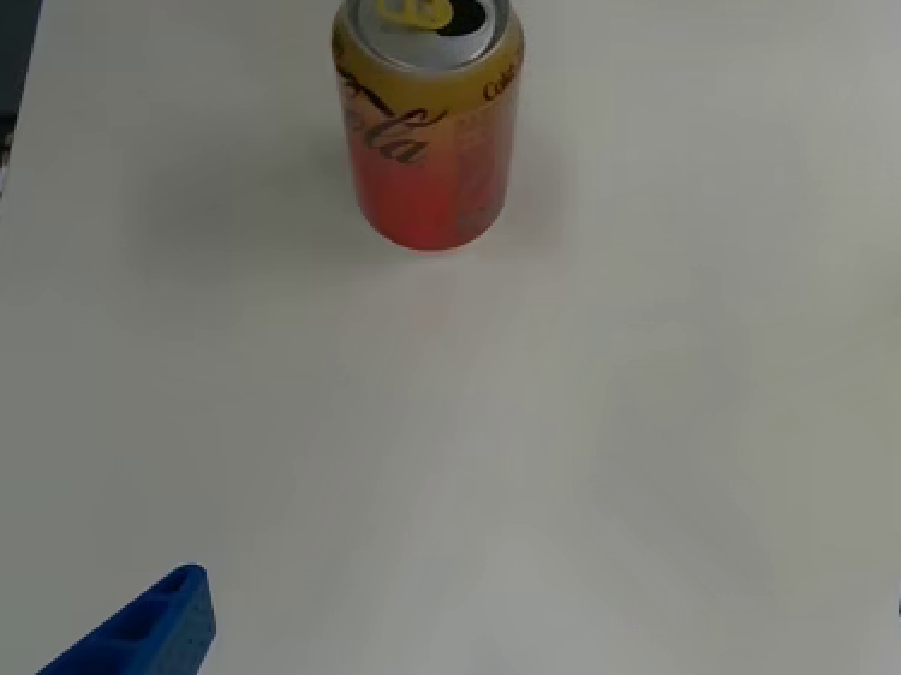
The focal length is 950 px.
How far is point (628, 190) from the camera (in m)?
0.432
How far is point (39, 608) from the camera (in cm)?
32.6
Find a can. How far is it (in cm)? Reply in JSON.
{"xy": [426, 66], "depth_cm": 29.9}
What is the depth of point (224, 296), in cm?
38.2
